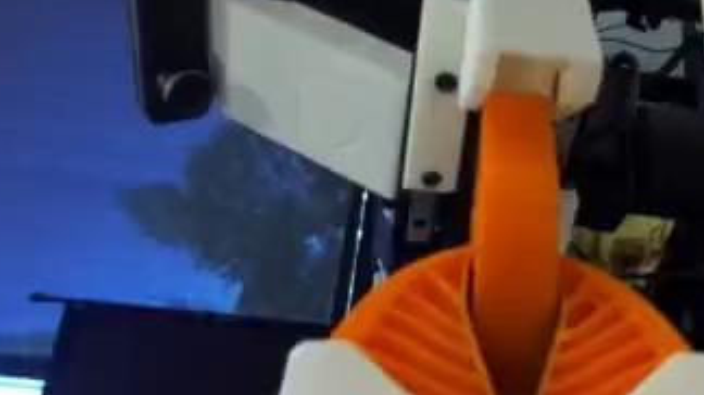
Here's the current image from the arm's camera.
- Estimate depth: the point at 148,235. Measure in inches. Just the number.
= 105.2
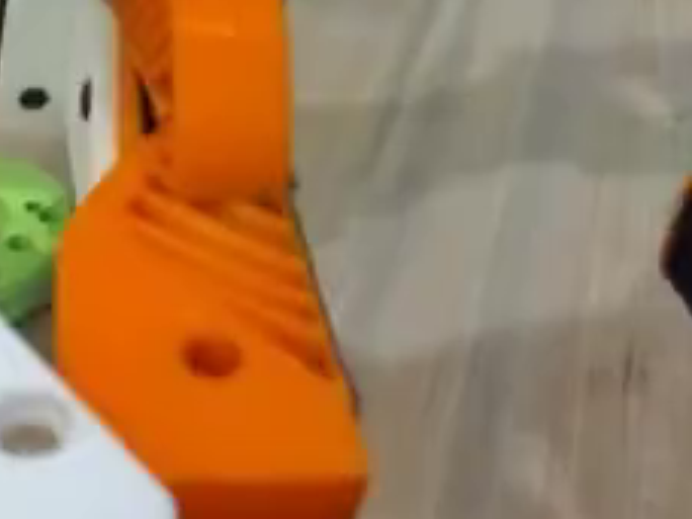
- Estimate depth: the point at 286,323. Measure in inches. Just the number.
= 6.2
